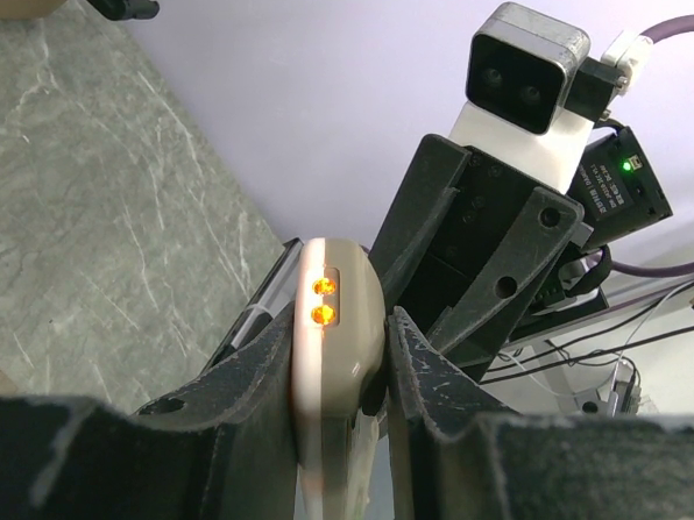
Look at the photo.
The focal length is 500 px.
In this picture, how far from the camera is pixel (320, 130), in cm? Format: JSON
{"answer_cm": 71.9}

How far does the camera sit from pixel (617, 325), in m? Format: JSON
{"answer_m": 0.755}

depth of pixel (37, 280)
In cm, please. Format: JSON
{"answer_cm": 43.1}

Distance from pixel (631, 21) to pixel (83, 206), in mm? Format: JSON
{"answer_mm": 663}

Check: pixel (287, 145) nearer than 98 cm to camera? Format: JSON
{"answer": true}

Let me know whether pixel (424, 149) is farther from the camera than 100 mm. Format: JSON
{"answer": true}

